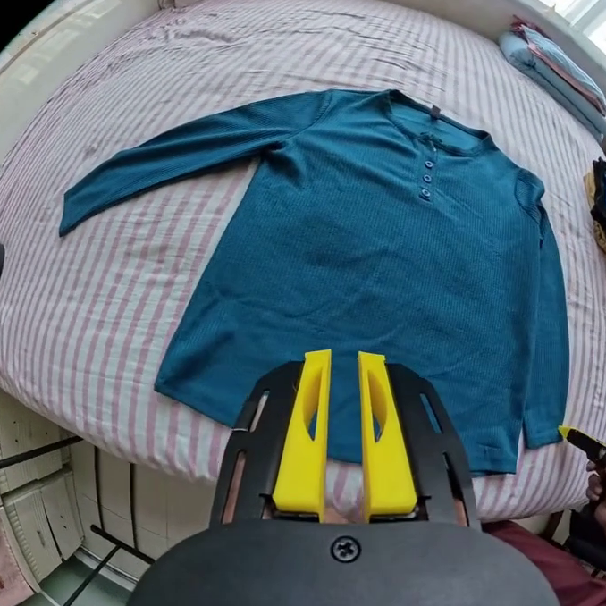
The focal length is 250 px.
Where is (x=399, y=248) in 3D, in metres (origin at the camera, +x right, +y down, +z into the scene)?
(0.156, -0.096, 0.400)

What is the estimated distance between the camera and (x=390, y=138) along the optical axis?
456 mm

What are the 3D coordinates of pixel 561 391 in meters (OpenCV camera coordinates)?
(0.551, 0.158, 0.328)

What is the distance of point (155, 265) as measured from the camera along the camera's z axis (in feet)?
1.379

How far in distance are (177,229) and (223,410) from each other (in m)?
0.324

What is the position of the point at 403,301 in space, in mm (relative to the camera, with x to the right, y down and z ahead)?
(158, -6, 381)

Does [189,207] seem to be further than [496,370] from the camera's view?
Yes

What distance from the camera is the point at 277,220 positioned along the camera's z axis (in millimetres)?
418

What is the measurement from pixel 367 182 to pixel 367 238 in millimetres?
116

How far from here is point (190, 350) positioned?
0.366 meters

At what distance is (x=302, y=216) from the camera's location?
41.8cm

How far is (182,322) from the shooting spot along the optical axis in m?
0.379

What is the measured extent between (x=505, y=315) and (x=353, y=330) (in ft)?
0.980

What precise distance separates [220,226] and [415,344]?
0.380m

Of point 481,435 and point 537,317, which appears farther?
point 537,317

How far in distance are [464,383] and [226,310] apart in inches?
15.99

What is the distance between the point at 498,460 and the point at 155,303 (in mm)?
669

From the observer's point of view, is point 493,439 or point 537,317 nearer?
point 493,439

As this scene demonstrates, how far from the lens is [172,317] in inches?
15.59

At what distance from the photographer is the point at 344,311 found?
0.381m

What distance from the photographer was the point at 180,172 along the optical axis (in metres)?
0.447
